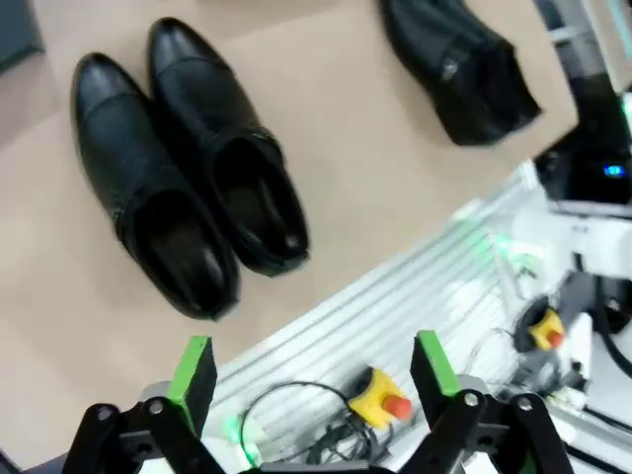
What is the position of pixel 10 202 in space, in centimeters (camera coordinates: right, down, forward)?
(-30.2, -3.9, 26.1)

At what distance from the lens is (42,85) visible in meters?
0.261

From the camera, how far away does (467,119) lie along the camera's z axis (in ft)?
1.319

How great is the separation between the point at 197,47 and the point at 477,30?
34.7 centimetres

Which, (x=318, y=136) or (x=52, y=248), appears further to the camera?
(x=318, y=136)

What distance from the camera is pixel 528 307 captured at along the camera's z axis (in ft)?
2.454

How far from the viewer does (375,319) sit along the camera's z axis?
0.600 meters

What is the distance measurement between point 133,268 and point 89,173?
0.103 m

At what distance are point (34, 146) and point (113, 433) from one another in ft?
1.044

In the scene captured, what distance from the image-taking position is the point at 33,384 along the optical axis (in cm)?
27.8

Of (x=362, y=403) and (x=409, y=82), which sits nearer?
(x=409, y=82)

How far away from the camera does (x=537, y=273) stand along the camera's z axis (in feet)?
2.229

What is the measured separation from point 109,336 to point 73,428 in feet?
0.427

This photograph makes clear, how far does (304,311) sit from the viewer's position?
39.5 centimetres

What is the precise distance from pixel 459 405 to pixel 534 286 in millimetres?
763

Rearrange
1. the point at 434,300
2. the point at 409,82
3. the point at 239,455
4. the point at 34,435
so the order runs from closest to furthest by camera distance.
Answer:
the point at 34,435, the point at 409,82, the point at 239,455, the point at 434,300

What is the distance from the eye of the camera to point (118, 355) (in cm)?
31.8

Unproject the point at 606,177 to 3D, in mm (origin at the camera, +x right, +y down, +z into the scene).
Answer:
(1952, -438, 1796)

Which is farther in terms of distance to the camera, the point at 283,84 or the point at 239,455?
the point at 239,455

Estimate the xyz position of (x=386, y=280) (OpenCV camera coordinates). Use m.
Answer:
(0.123, 0.065, 0.602)

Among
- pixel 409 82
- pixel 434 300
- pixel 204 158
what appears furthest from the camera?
pixel 434 300

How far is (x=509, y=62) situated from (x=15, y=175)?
59.1cm

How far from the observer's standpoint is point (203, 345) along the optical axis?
5.52 inches
